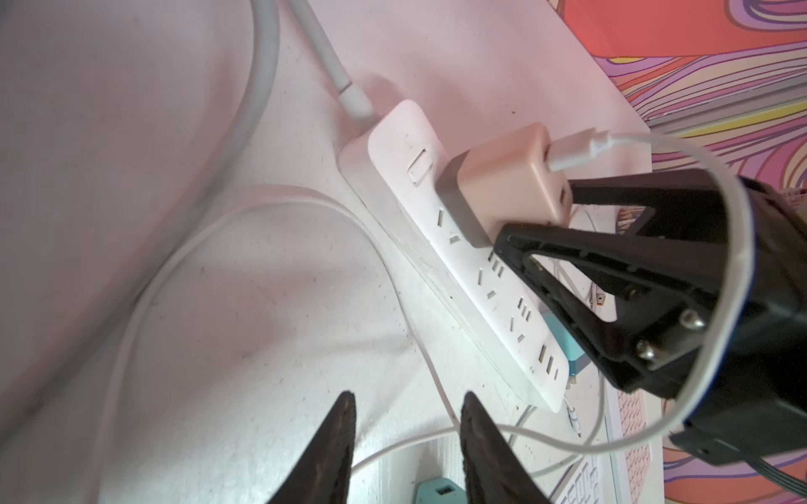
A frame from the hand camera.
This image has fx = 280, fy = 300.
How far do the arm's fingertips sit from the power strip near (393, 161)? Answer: About 3.5 inches.
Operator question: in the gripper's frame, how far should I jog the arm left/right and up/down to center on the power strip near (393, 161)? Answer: 0.2 inches left, 2.5 inches up.
